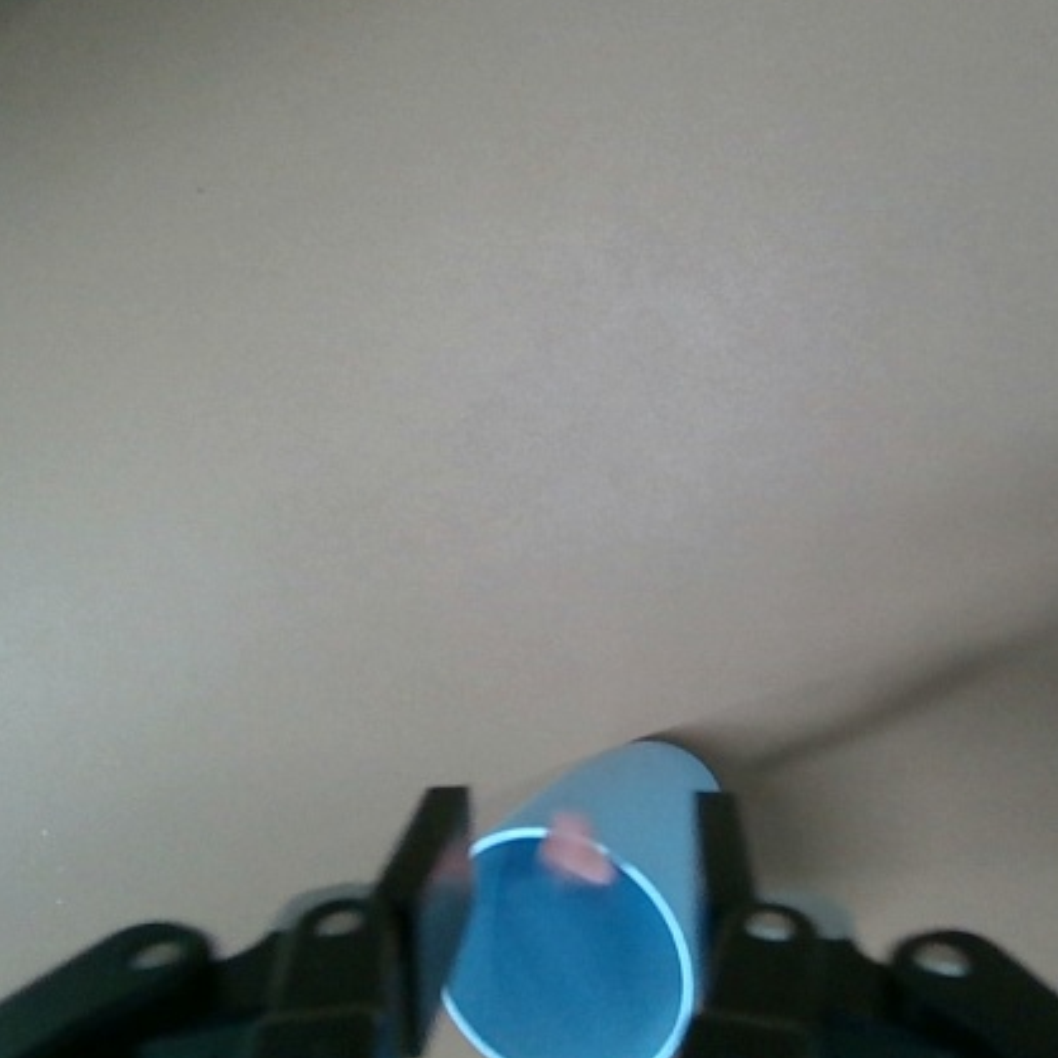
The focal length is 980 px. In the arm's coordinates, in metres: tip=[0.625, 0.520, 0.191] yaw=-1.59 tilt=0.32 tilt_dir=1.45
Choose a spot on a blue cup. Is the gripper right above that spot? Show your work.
Blue cup: pixel (573, 988)
Where the gripper would land: (786, 609)
Error right in the image ≈ -0.058 m
Error up in the image ≈ -0.114 m
Image right, in the arm's axes = (cos(yaw), sin(yaw)) = (cos(-1.59), sin(-1.59)) = (-0.019, -1.000)
Image up, in the arm's axes = (-sin(yaw), cos(yaw)) = (1.000, -0.019)
Move = error right × image right + error up × image up = -0.058 × (-0.019, -1.000) + (-0.114) × (1.000, -0.019) = (-0.113, 0.060) m
Target = tip + move = (0.625, 0.520) + (-0.113, 0.060) = (0.512, 0.580) m
Length of the move = √((-0.113)² + 0.060²) = 0.128 m
Lined up (within 0.02 m)? 0.128 ≥ 0.02, so no
